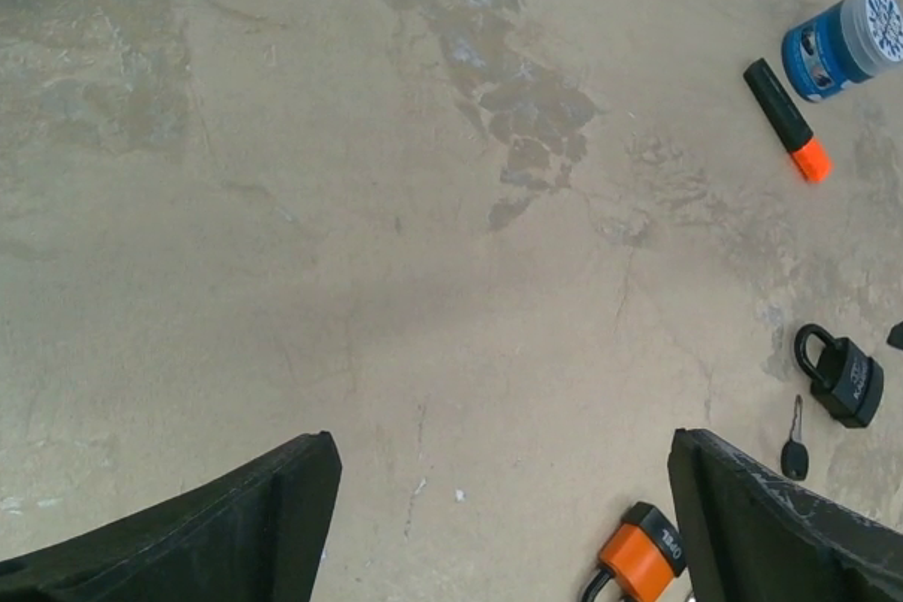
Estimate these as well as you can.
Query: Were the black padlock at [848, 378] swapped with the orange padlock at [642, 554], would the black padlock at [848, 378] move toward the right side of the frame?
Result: no
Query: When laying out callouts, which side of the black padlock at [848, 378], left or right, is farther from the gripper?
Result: right
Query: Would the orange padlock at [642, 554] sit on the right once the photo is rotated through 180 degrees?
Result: no
